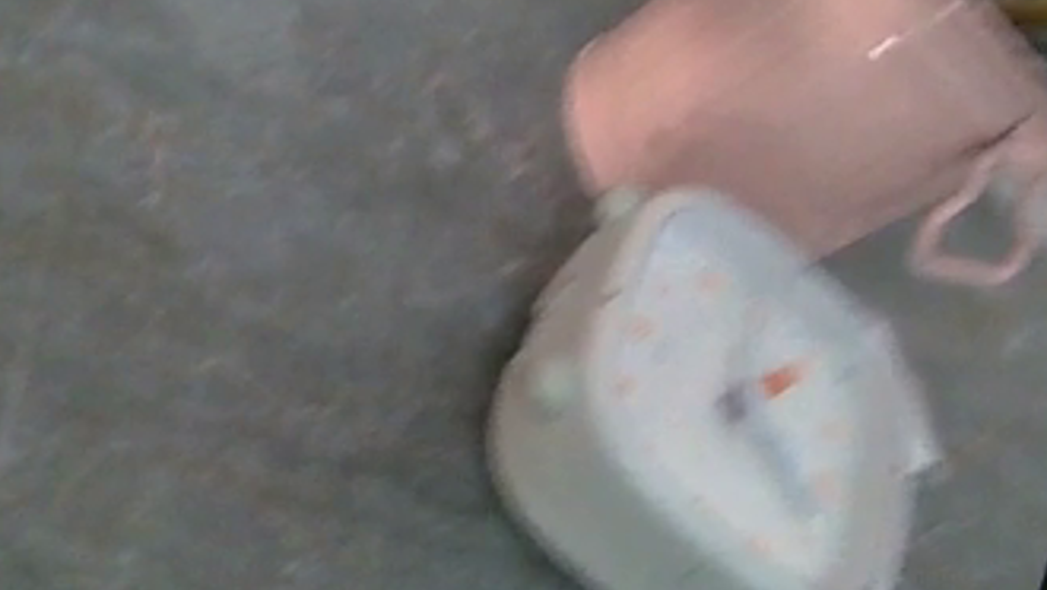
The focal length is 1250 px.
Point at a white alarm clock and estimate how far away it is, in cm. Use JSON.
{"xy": [709, 436], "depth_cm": 27.4}
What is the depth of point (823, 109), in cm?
30.5
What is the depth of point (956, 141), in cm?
29.4
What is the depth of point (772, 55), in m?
0.310
